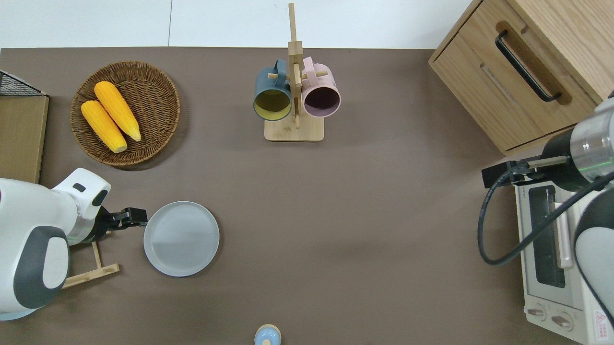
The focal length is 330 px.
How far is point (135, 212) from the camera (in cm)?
66.9
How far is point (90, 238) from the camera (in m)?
0.597
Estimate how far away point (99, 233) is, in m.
0.610
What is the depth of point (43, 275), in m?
0.442
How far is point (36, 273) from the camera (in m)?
0.432
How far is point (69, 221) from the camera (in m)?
0.520
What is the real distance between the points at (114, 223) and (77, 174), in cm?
12.1
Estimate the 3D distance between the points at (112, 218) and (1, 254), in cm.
22.3
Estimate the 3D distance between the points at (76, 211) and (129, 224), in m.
0.158
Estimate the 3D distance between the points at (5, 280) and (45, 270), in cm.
4.0
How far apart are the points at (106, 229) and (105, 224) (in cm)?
1.2
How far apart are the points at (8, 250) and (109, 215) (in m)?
0.213
